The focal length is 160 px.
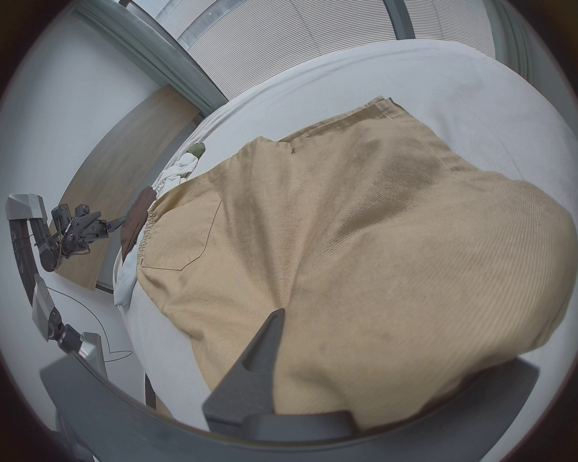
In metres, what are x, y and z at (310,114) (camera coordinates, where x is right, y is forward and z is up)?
(0.037, 0.215, 0.190)

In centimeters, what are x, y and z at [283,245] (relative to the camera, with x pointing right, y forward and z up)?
(-0.4, 13.3, -1.2)

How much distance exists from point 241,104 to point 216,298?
2.232 ft

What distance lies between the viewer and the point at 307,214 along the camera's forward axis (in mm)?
141

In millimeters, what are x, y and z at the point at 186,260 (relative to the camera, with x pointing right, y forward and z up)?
(-136, 186, -39)

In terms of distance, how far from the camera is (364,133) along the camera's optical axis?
0.453 ft

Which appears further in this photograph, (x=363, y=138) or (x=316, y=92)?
(x=316, y=92)

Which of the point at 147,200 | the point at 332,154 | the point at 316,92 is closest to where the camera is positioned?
the point at 332,154

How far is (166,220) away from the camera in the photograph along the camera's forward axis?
25.4 cm

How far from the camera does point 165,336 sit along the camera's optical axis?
0.164 meters

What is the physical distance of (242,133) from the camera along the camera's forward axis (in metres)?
0.326

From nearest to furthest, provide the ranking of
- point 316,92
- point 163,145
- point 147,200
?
point 316,92, point 147,200, point 163,145

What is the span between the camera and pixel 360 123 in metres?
0.153

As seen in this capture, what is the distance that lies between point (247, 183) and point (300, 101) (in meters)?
0.249

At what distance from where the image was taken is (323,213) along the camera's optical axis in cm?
13.4

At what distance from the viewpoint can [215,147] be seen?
1.264 feet

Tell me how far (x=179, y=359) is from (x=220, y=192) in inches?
9.54

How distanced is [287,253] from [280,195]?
6.0 centimetres

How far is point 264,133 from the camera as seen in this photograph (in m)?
0.261

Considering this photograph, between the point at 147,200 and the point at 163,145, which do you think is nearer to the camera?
the point at 147,200

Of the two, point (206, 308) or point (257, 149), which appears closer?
point (206, 308)

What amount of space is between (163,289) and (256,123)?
374mm

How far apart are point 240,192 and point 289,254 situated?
0.369 ft
